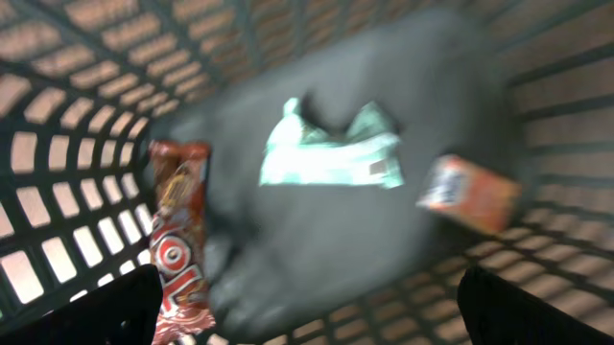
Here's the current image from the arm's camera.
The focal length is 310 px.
What's the distance from my viewpoint to point (407, 48)? In metres, please. Answer: Roughly 0.296 m.
Depth of point (255, 294) from the viewer? In metres, please. Answer: Roughly 0.306 m.
am i right that point (433, 226) is further from camera than point (275, 45) Answer: Yes.
how far behind point (490, 304), depth-wise, is point (321, 194)? In metres, please. Answer: Roughly 0.223 m.
So how far is point (321, 194) from point (255, 294)? In metres, please. Answer: Roughly 0.119 m.
Checking: how far is point (545, 247) from my camera right now? In metres, please. Answer: Roughly 0.259 m.
